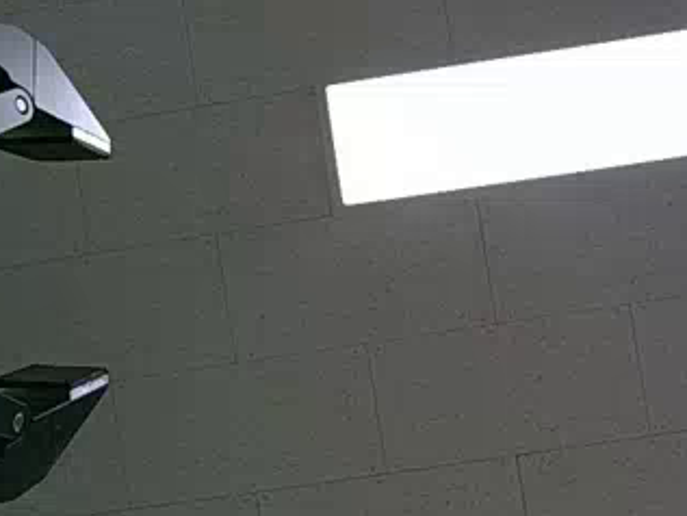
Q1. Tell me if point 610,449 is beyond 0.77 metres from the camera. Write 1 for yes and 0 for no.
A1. 1

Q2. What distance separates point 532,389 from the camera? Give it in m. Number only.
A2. 1.075

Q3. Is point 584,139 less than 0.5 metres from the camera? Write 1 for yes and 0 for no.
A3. 0

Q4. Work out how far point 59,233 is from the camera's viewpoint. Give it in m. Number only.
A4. 1.025

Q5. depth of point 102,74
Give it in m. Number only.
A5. 1.040

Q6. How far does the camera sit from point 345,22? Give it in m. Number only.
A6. 1.075

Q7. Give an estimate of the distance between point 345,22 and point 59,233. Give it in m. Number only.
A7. 0.817

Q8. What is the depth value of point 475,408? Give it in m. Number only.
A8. 1.067

